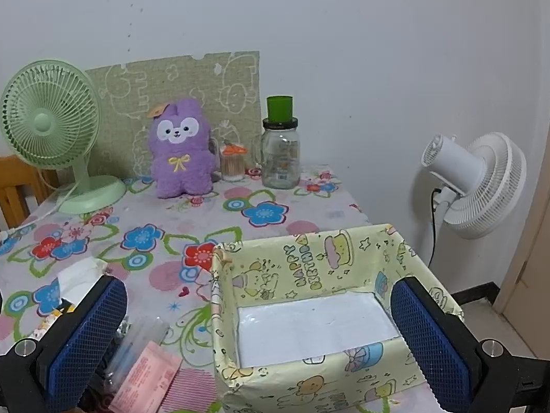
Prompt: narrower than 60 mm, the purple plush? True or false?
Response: False

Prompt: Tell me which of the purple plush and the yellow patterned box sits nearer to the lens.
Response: I'd say the yellow patterned box.

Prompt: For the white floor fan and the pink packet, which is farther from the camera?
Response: The white floor fan is more distant.

